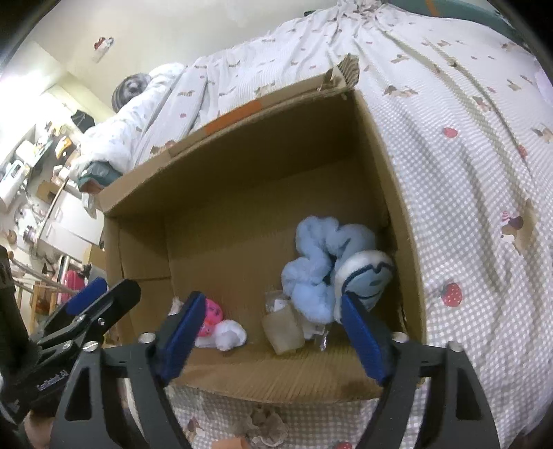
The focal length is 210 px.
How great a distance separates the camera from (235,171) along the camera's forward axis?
0.612 feet

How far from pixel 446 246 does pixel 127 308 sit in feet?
0.893

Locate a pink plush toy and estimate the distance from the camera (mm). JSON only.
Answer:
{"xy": [212, 317], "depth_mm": 214}

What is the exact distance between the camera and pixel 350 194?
19.3 centimetres

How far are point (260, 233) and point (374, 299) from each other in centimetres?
13.5

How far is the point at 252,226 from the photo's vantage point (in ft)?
0.760

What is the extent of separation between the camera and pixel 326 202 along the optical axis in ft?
0.663

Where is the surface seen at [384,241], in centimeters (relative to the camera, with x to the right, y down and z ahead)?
(9.2, 0.2, 16.3)

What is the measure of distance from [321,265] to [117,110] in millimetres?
1128

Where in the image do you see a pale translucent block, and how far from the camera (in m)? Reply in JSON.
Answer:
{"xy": [282, 332], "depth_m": 0.182}

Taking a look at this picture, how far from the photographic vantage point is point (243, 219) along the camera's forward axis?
236mm

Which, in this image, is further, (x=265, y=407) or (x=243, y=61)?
(x=243, y=61)

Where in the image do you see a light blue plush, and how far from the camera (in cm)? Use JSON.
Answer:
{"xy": [328, 263], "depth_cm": 16.9}

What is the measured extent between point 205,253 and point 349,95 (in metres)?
0.228

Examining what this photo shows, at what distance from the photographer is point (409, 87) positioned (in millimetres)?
241

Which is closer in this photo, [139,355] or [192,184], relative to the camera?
[139,355]

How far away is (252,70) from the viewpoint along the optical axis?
568 mm

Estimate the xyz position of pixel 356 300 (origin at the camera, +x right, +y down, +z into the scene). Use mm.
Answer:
(41, 30, 97)

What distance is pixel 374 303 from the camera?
0.459ft

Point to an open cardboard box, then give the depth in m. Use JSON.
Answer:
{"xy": [395, 195], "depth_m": 0.094}

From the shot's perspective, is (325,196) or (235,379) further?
(325,196)
